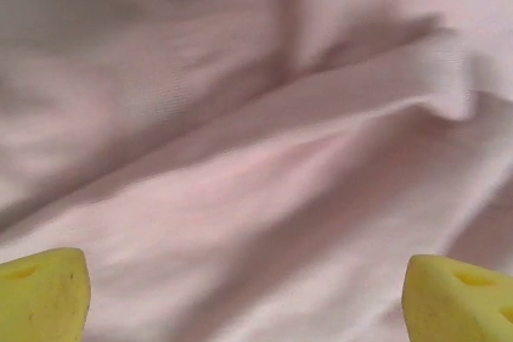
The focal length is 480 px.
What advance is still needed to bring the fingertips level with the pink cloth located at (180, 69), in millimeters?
83 mm.
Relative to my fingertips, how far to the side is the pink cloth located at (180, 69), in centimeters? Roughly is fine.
Left: 2 cm.
